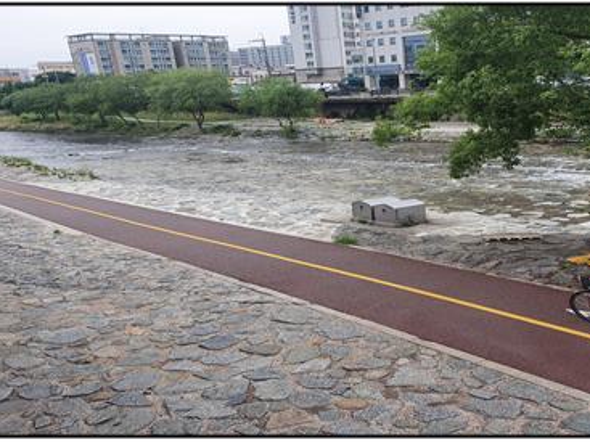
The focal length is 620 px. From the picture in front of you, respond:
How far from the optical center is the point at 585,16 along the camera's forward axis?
1107 centimetres

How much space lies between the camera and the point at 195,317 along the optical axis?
12.3m

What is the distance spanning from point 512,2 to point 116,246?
13.3m

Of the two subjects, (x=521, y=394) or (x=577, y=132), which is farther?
(x=577, y=132)

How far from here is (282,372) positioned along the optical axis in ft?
31.1

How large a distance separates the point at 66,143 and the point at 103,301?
6386 centimetres

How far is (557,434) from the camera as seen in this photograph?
704 cm

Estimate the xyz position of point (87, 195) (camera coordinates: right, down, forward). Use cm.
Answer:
(-952, -119, 2974)

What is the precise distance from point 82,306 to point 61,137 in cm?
7400

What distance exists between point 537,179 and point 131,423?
26188mm

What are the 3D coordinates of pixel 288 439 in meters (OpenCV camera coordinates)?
(-0.07, 2.62, 7.44)

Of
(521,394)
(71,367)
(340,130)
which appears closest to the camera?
(521,394)

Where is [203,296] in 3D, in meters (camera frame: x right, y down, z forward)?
(-1.96, 1.64, 13.65)

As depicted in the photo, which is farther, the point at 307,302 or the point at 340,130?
the point at 340,130

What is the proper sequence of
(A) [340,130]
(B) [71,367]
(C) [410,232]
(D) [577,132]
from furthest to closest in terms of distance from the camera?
(A) [340,130] → (C) [410,232] → (D) [577,132] → (B) [71,367]

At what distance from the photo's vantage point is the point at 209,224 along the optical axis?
21.4m

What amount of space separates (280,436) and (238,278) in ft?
24.3

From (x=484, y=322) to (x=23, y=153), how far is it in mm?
61873

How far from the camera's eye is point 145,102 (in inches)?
3165

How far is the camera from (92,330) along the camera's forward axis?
39.2 ft

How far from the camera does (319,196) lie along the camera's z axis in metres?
28.5

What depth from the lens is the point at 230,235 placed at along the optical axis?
19442 mm

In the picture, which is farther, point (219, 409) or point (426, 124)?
point (426, 124)
